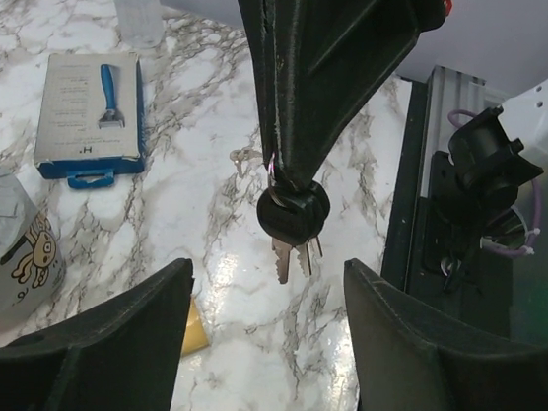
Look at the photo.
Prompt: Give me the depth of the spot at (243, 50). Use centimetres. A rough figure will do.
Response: I'd say 64 centimeters.

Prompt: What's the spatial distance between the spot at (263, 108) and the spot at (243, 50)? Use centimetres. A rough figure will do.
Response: I get 56 centimeters.

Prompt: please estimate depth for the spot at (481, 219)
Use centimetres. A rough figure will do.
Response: Approximately 46 centimeters.

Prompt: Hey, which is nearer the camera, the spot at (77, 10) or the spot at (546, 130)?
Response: It's the spot at (546, 130).

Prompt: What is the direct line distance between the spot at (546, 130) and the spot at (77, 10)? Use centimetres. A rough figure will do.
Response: Just about 69 centimeters.

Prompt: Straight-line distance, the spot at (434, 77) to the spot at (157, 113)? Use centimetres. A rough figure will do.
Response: It comes to 46 centimeters.

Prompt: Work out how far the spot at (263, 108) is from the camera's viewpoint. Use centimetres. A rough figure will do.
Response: Somewhere near 13 centimeters.

